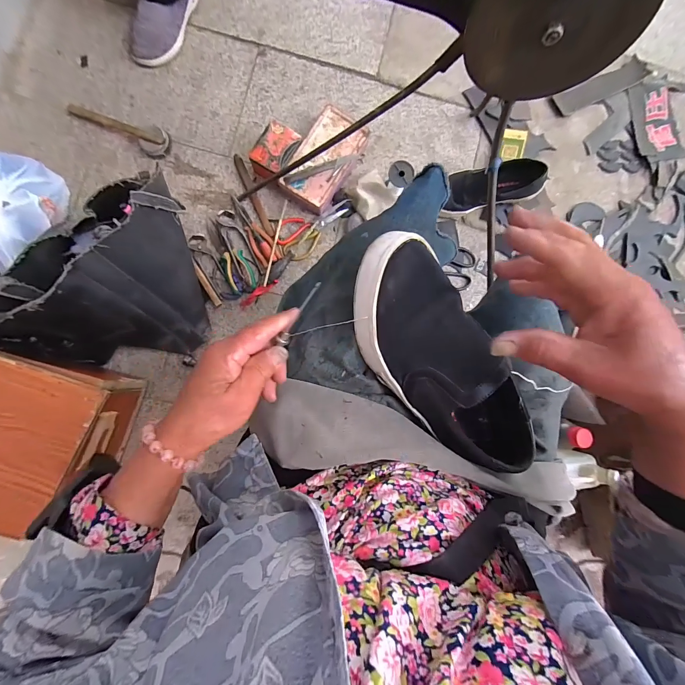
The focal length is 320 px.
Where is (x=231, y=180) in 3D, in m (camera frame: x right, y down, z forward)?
(-0.278, -0.406, 0.793)

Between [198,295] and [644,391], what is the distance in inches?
29.14

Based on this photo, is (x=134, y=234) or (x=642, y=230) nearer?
(x=134, y=234)

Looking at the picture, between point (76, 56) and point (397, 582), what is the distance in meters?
1.22

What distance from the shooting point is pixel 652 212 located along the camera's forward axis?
85.4 cm

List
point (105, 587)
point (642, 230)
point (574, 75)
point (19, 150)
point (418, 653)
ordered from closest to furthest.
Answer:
point (418, 653), point (105, 587), point (574, 75), point (19, 150), point (642, 230)

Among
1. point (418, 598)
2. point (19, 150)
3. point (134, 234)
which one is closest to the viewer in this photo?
point (418, 598)

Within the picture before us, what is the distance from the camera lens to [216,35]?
0.80 meters

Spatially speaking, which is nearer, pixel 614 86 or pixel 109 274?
pixel 109 274

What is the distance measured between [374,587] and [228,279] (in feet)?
2.30

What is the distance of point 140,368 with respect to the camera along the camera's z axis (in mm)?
768

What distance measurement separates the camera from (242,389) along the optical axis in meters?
0.26

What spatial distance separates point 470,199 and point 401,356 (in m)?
0.66

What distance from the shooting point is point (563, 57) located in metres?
0.36

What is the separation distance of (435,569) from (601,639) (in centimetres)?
9.4

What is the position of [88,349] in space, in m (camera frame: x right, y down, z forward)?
(-0.560, 0.016, 0.699)

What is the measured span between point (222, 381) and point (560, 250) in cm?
24.8

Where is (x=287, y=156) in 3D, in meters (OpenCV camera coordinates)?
(-0.129, -0.433, 0.740)

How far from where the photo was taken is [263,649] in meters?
0.15

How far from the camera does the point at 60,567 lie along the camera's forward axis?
8.40 inches

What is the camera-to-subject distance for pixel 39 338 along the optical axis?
0.61 metres

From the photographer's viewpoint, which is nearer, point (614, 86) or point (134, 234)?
point (134, 234)

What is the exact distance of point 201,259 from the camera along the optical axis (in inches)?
29.99
